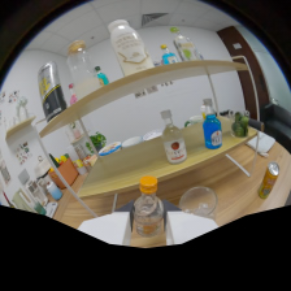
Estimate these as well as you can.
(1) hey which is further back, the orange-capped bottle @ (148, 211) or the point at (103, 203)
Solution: Comparing the point at (103, 203) and the orange-capped bottle @ (148, 211), the more distant object is the point at (103, 203).
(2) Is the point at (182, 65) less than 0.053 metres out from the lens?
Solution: no
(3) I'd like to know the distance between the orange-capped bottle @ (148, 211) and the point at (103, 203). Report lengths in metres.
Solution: The distance from the orange-capped bottle @ (148, 211) to the point at (103, 203) is 0.377 metres.
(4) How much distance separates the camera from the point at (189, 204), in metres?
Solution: Looking through the camera, the point at (189, 204) is about 0.185 metres away.
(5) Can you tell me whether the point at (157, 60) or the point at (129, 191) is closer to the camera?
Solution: Checking the point at (157, 60) against the point at (129, 191), the one with less depth is the point at (129, 191).
